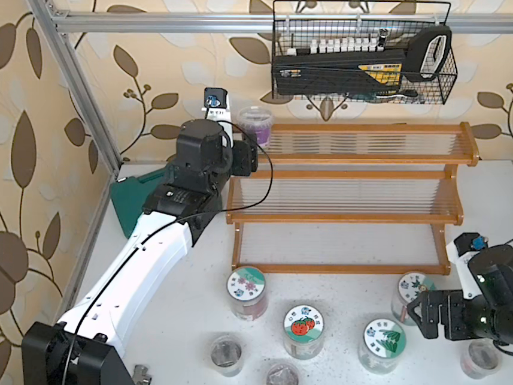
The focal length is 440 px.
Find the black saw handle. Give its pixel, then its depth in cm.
(422, 38), 84.1 cm
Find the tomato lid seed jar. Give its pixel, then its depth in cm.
(303, 325), 84.1 cm
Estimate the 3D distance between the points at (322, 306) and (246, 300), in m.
0.178
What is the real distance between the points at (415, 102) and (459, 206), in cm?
23.3
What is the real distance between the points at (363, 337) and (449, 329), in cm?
25.7
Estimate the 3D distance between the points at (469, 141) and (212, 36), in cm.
59.0
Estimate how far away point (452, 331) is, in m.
0.599
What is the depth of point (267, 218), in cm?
91.0
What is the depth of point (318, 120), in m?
1.155
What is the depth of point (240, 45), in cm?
98.9
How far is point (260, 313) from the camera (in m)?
0.943
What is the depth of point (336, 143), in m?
1.212
